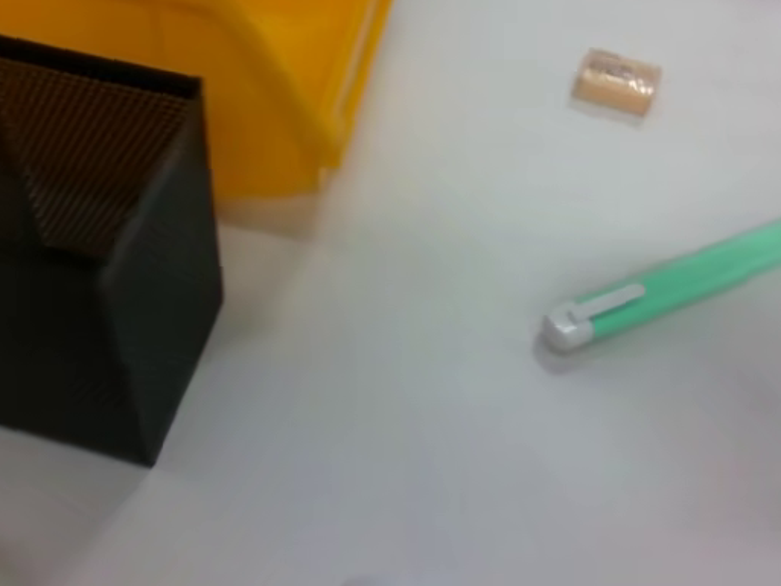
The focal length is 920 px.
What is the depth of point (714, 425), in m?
0.319
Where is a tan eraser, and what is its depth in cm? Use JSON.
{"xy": [617, 82], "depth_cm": 40.5}
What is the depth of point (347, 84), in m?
0.350
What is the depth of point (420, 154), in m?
0.396
